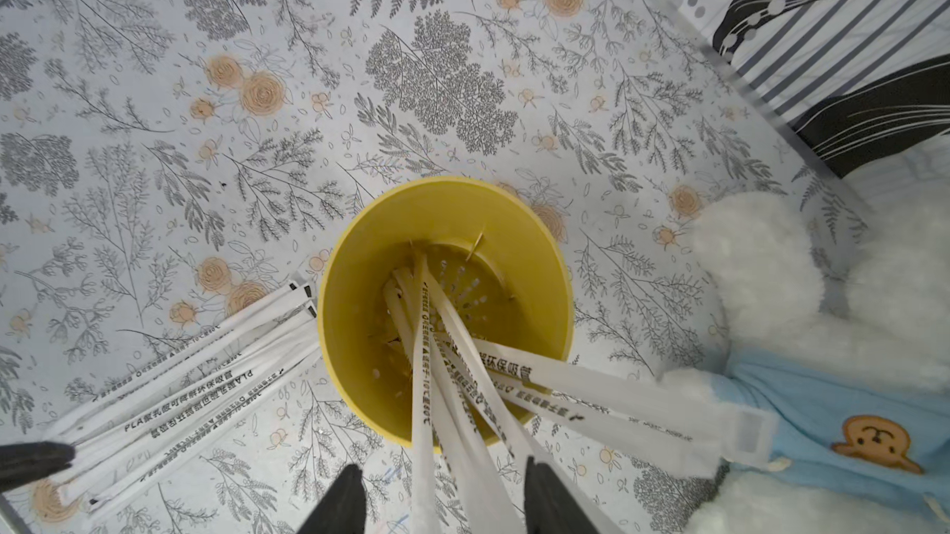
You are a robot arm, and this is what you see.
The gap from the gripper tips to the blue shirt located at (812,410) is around 293 millimetres.
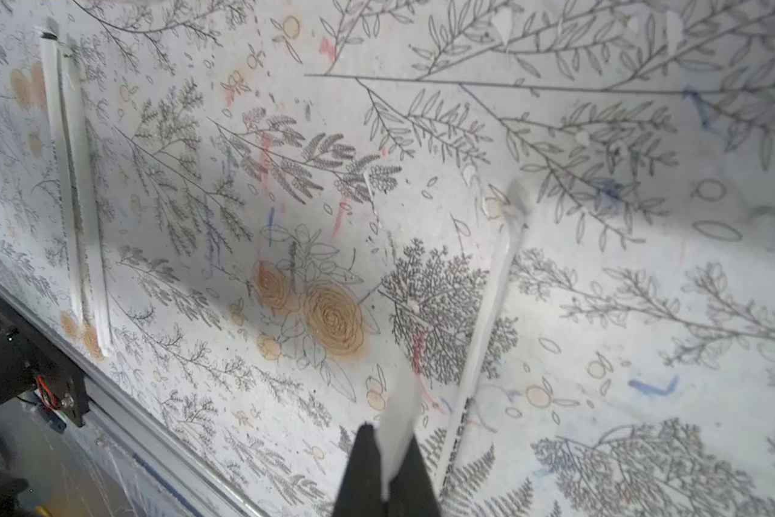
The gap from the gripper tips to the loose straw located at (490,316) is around 67 millimetres.
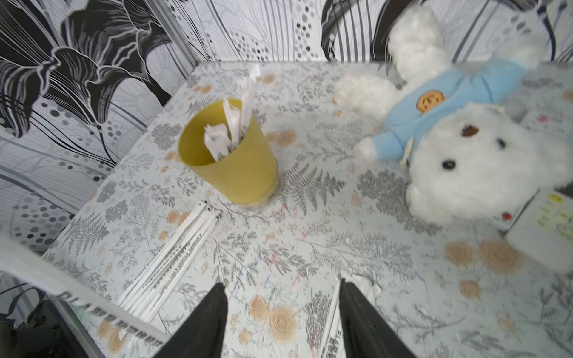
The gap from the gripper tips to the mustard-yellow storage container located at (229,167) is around 186 millimetres.
